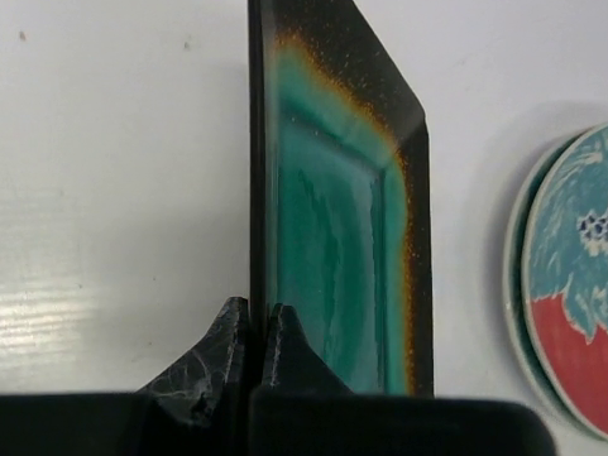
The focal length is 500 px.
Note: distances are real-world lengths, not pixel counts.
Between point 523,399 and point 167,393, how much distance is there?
0.313 meters

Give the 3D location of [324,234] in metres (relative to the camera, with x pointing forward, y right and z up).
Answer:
(0.187, 0.007, -0.003)

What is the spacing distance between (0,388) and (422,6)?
0.329 metres

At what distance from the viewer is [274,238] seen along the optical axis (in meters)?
0.137

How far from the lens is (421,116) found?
0.982 ft

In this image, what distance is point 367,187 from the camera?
0.229m

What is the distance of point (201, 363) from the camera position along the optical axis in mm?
93

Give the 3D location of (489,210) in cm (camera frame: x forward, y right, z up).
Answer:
(33.4, 12.2, 1.1)

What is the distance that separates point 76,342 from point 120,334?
0.021 meters

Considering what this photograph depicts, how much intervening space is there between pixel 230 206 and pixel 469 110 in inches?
6.94

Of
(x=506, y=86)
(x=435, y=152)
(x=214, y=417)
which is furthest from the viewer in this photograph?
(x=506, y=86)

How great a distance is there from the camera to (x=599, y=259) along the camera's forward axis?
1.102 feet

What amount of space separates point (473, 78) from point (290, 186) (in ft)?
0.768

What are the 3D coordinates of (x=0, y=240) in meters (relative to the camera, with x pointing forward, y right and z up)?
(0.229, -0.144, -0.006)

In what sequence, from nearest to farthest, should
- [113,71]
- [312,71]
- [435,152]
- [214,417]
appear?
[214,417], [312,71], [113,71], [435,152]

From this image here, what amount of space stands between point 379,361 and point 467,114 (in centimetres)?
18.4

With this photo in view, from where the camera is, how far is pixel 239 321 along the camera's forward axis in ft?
0.396

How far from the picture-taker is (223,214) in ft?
0.883

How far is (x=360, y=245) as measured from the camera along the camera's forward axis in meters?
0.222

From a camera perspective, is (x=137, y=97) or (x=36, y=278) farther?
(x=137, y=97)

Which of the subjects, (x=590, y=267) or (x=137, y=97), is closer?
(x=137, y=97)

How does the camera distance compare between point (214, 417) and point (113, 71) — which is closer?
point (214, 417)

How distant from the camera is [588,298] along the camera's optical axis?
32.9 cm
